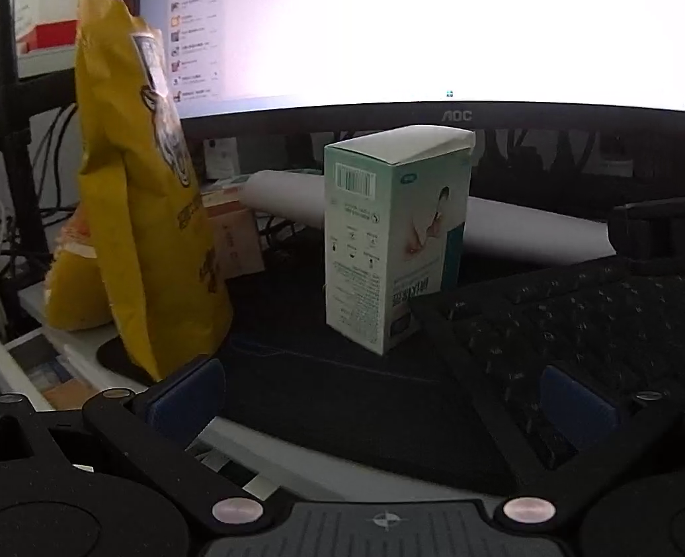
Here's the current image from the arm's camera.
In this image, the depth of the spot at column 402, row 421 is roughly 8 inches.
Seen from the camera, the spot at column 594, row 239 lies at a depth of 12 inches.
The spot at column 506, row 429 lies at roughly 7 inches from the camera.
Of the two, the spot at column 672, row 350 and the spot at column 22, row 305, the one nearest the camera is the spot at column 672, row 350.
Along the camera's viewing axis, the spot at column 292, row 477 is 8 inches out.
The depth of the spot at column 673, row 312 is 8 inches.
